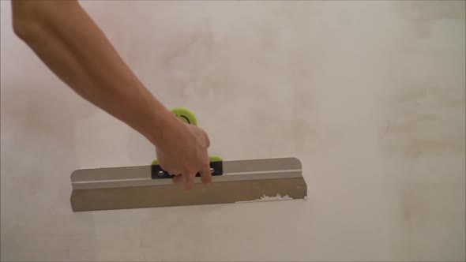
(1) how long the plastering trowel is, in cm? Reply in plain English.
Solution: Looks like 40.0 cm.
